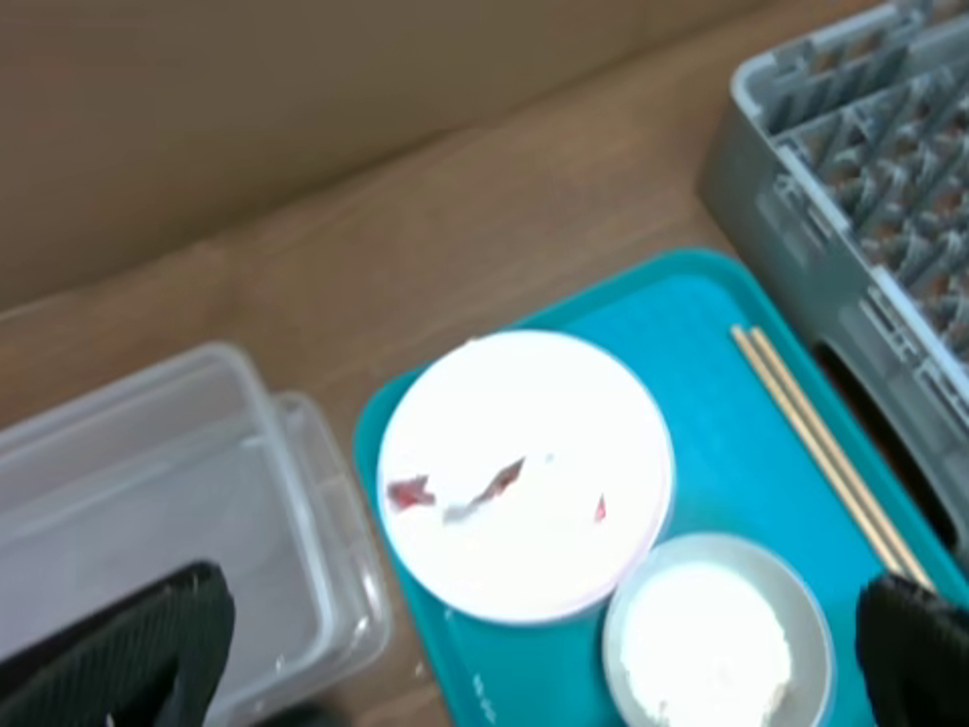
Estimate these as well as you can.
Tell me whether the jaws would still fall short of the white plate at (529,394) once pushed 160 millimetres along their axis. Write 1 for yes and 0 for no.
1
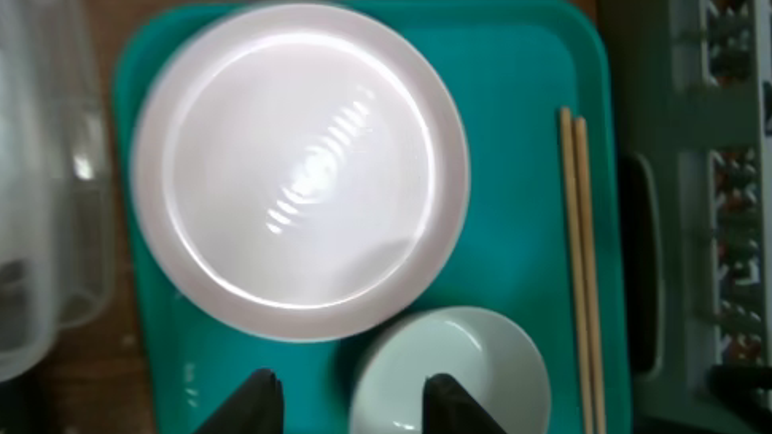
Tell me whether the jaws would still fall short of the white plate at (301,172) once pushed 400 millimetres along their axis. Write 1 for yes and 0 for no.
0
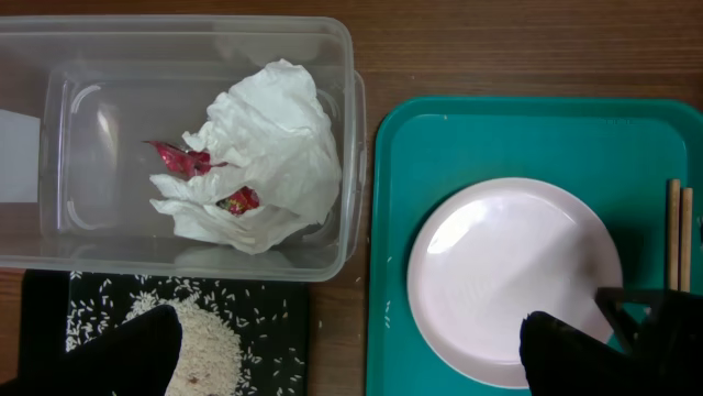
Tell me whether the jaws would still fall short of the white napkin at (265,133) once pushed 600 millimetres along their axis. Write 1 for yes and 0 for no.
0
